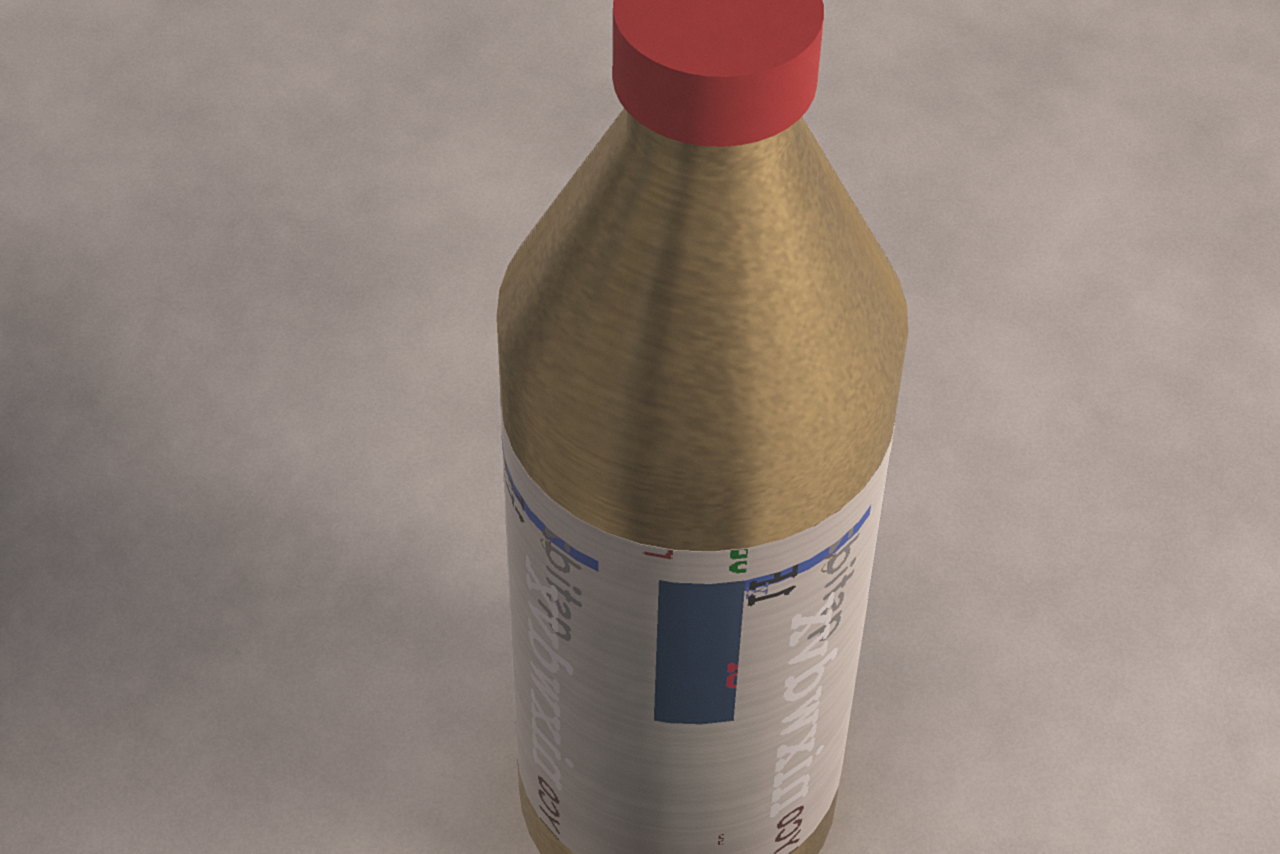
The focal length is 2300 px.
additional distance the point at (470, 356) beyond the point at (752, 206)	8.8 inches.
additional distance the point at (936, 354) beyond the bottle at pixel (695, 450)	8.4 inches.
additional distance the point at (880, 229) beyond the point at (767, 577)	8.5 inches.
additional distance the point at (873, 616) beyond the point at (789, 295)	6.6 inches.
spatial distance the bottle at pixel (695, 450) to the point at (470, 356)	8.5 inches.
Euclidean the point at (752, 206)–the point at (936, 354)	9.2 inches.
